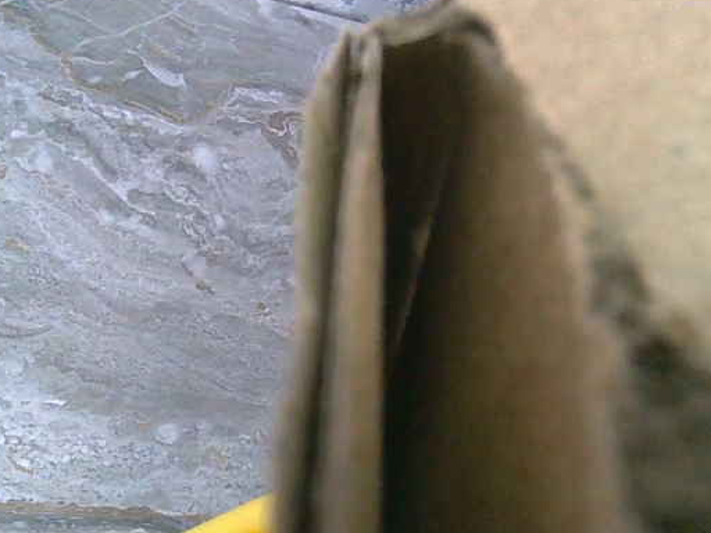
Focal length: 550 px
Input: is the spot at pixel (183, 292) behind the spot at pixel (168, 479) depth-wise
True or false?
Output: true
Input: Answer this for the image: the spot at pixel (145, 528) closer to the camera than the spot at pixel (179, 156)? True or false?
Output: true
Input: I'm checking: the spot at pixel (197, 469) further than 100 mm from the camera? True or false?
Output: true
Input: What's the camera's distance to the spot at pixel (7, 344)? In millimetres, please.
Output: 263 mm
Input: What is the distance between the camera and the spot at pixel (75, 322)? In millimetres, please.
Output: 278 mm
